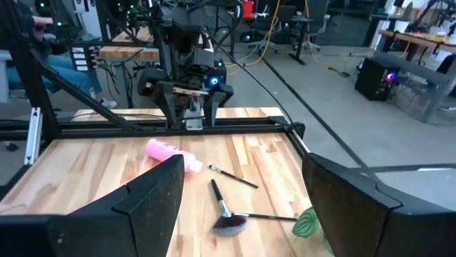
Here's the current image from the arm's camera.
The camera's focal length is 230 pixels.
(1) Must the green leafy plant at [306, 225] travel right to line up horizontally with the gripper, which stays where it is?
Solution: no
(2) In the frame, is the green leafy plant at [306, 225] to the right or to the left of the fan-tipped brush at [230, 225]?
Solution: right
